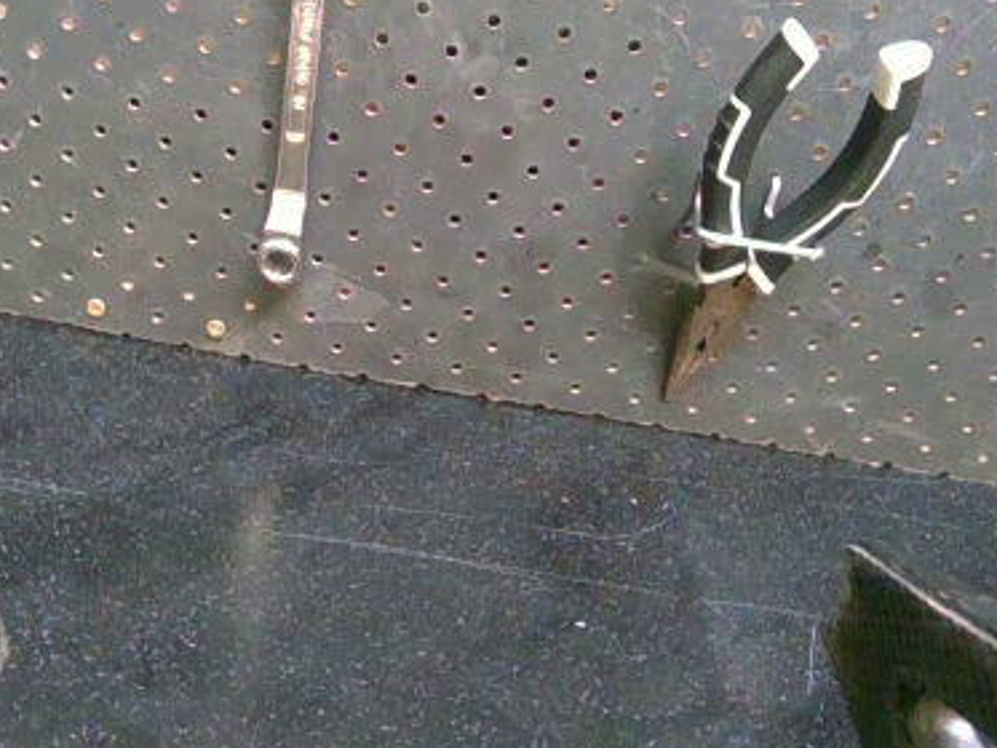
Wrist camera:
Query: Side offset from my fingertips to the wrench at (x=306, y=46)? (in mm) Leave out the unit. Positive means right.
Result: -48
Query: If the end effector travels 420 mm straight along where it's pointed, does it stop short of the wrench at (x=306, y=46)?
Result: No.
